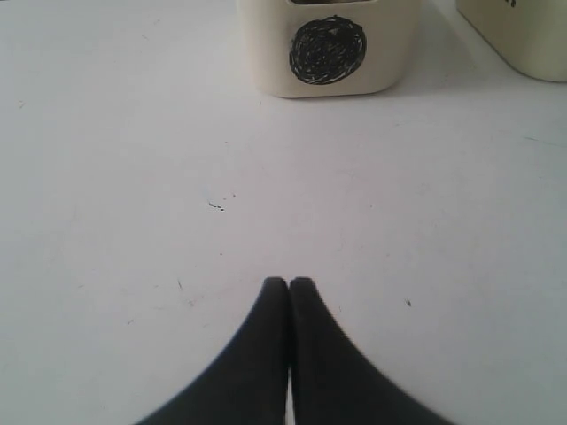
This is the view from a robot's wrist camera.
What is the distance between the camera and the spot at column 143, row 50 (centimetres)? 52.1 cm.
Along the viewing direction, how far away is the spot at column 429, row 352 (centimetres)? 23.5 cm.
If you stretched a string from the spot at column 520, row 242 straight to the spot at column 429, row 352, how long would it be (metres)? 0.109 m.
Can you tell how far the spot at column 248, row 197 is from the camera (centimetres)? 32.9 cm.
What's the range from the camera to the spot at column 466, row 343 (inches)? 9.4 in.
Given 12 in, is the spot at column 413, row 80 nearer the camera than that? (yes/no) No.
